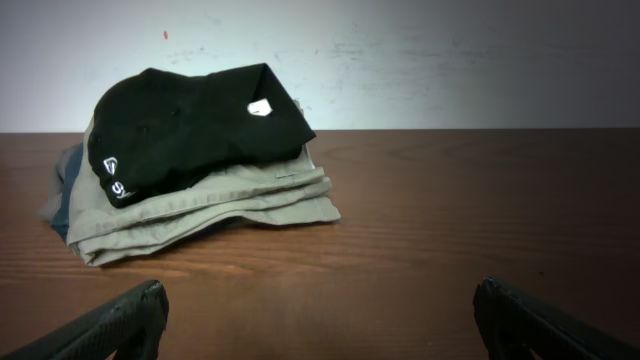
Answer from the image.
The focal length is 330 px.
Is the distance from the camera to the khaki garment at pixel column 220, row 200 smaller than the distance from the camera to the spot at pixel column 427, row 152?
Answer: Yes
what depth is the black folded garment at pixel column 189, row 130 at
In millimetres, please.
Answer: 333 mm
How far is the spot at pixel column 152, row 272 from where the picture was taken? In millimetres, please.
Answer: 312 mm
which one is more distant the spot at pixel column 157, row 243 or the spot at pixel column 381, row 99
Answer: The spot at pixel column 381, row 99
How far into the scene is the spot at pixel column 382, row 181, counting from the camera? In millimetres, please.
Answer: 464 mm
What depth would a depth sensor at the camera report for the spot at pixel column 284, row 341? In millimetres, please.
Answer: 256 mm
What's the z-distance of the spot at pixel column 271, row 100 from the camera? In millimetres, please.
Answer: 409 mm
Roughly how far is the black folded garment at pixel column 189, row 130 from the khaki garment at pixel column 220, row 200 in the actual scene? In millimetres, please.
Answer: 80 mm
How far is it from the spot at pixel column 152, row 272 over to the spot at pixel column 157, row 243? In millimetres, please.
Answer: 30 mm
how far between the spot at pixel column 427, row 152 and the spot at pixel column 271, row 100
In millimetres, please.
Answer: 283 mm
